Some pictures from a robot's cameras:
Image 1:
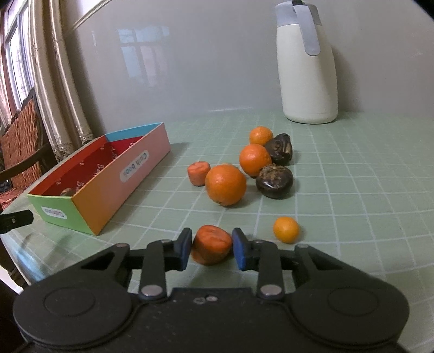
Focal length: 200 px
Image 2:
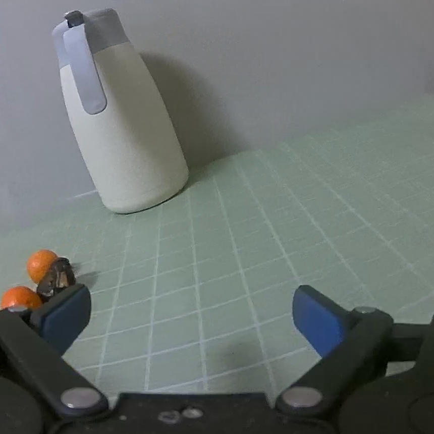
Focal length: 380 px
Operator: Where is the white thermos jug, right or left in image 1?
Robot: right
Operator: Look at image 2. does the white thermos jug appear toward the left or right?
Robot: left
